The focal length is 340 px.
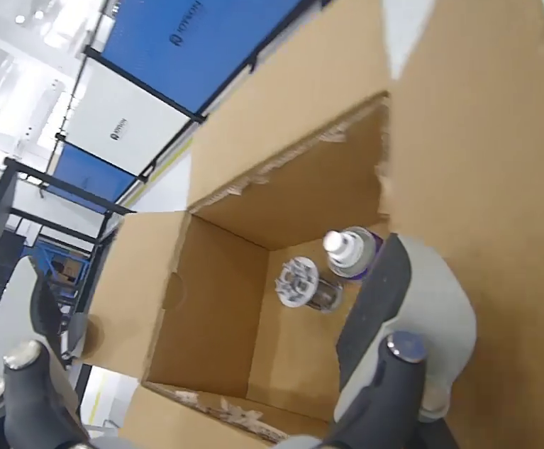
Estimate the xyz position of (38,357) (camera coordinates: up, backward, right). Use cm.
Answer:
(-3.2, -7.2, -5.4)

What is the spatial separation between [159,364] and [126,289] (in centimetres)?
12.5

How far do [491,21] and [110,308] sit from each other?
49.2cm

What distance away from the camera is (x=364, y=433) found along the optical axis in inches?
2.58

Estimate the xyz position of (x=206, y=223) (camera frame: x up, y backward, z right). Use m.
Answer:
(-0.008, -0.475, -0.093)

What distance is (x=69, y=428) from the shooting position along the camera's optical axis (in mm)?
61

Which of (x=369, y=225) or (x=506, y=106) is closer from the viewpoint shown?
(x=506, y=106)

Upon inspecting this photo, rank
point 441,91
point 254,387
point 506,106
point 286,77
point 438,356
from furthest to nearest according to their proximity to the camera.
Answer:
point 254,387 > point 286,77 > point 441,91 > point 506,106 > point 438,356

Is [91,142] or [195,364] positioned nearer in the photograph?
[195,364]

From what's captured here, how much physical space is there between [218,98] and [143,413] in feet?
9.535

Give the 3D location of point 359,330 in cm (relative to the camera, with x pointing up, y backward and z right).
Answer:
(-2.9, -9.2, 2.2)

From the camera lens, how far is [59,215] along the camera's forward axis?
3.754 meters

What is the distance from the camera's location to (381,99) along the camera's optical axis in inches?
9.86

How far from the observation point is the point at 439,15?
19.1cm

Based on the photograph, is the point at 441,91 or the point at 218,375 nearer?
the point at 441,91

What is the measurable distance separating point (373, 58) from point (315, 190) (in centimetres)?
14.4

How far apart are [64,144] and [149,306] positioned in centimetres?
376.0

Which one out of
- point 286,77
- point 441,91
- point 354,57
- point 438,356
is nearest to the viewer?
point 438,356

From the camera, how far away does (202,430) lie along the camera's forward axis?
25.1 centimetres

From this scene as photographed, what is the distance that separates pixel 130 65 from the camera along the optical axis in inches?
104.08

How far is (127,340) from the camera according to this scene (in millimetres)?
412

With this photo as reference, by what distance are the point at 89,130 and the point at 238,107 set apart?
3.494m

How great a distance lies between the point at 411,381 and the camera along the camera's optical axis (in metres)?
0.073
